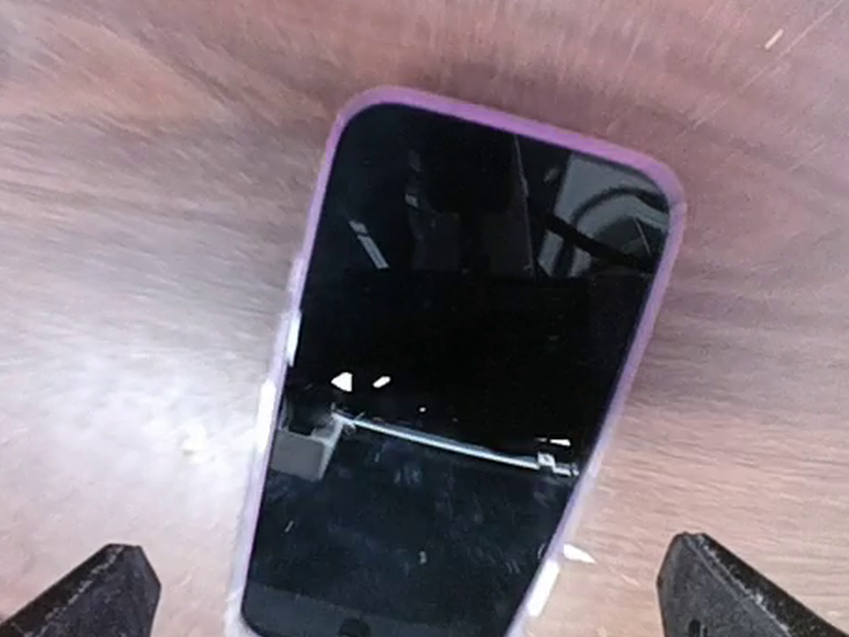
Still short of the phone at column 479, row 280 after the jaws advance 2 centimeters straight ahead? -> Yes
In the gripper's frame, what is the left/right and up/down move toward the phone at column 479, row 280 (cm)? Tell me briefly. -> 2 centimeters to the right and 3 centimeters up, roughly.
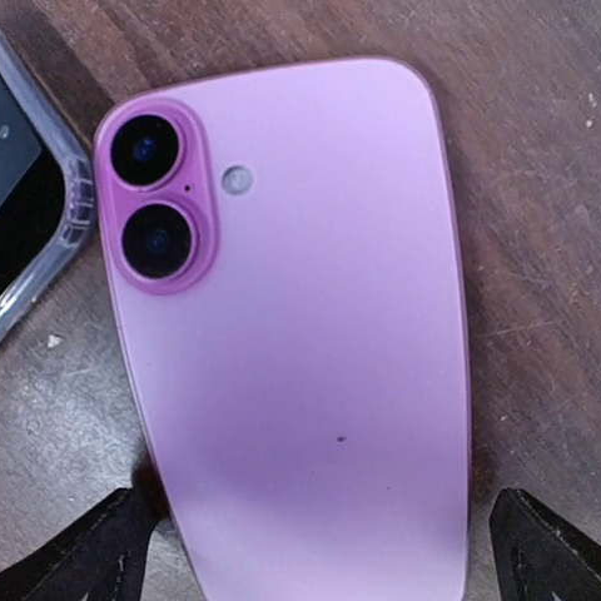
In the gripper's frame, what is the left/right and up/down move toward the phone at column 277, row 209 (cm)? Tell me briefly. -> 1 centimeter to the left and 7 centimeters up, roughly.
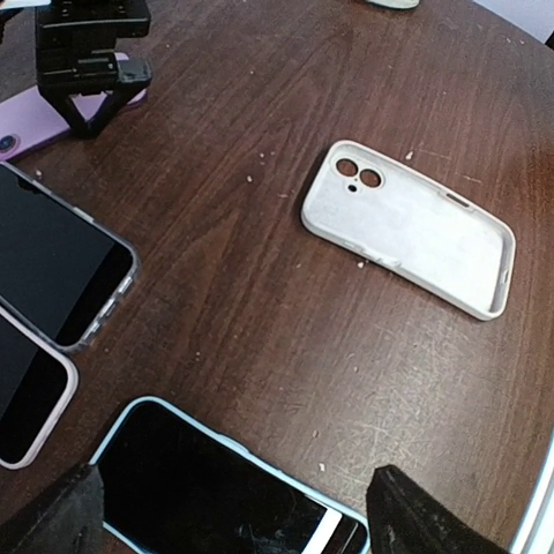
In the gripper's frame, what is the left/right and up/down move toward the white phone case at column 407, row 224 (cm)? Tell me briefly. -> 11 centimeters to the right and 3 centimeters up, roughly.
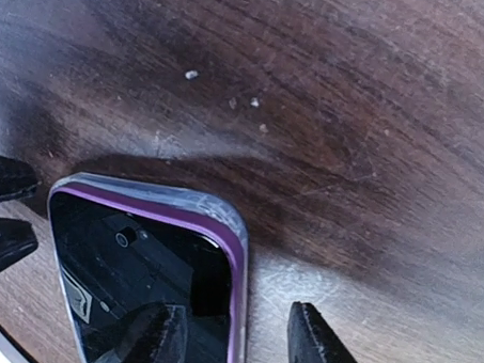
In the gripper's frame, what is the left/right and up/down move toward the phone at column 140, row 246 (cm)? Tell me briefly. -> 3 centimeters to the left and 1 centimeter up, roughly.
